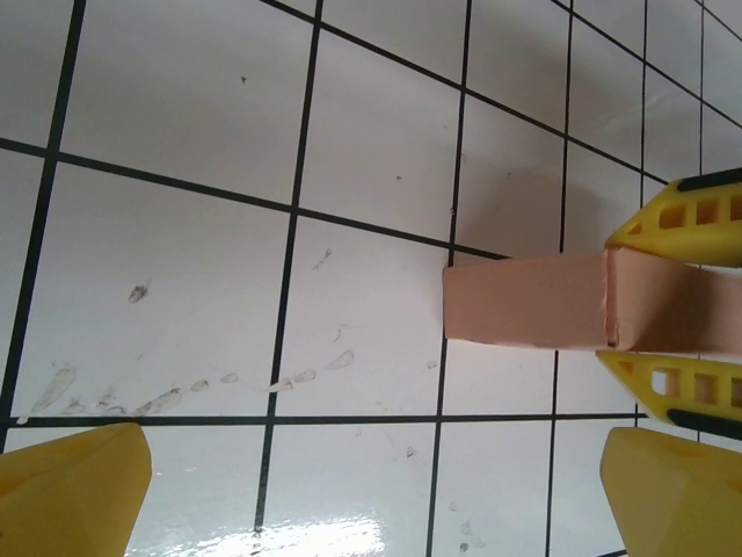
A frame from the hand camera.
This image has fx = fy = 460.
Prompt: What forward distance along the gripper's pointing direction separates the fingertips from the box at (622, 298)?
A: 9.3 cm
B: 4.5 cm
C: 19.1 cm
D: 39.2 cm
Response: A

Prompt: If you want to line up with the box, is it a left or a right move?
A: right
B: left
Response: A

